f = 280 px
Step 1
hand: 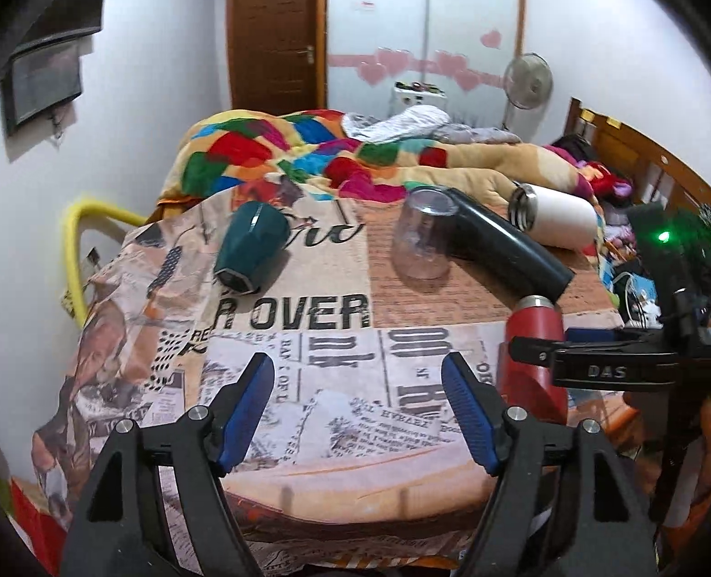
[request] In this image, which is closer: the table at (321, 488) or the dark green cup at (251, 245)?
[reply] table
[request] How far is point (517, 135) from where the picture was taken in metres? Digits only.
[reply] 1.722
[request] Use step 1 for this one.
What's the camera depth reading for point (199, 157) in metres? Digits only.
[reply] 0.594
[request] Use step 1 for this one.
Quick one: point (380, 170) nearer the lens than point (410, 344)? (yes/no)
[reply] No
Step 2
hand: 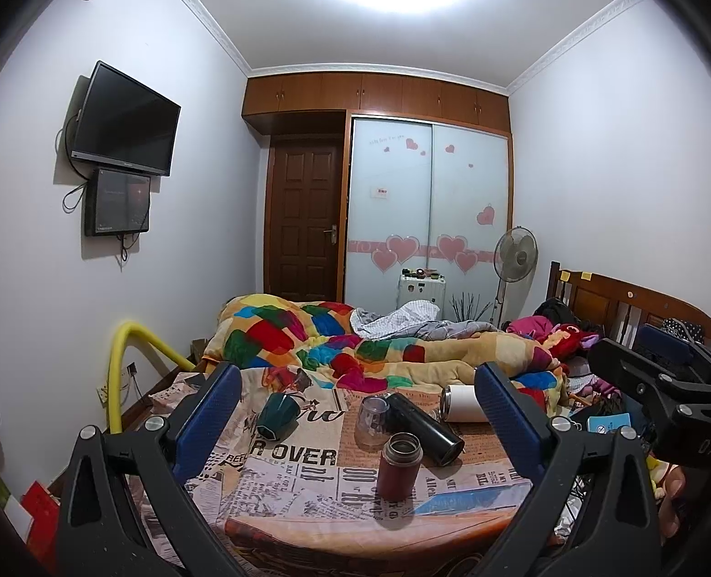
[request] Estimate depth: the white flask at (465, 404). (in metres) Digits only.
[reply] 0.510
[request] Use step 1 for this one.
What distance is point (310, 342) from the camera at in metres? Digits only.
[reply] 0.254
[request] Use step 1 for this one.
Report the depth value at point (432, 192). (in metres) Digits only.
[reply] 0.275
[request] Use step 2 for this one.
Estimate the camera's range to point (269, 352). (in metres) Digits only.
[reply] 0.885
